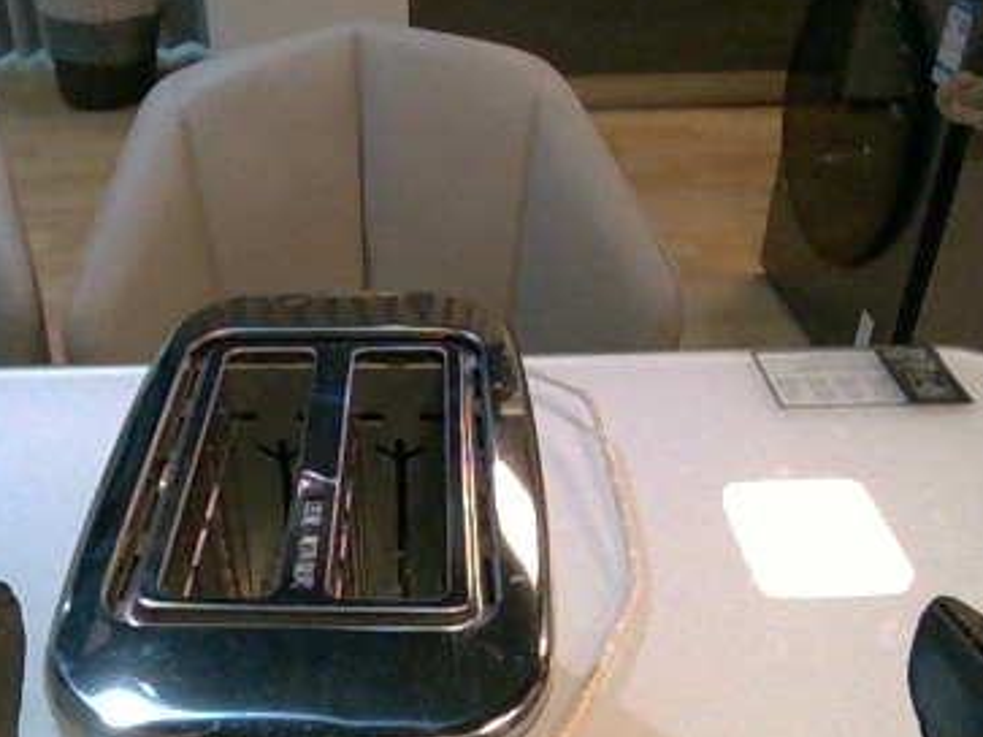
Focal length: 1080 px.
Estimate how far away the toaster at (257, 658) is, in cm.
30.8
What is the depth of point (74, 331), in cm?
83.2
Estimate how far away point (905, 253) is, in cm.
177.9
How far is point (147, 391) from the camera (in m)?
0.42
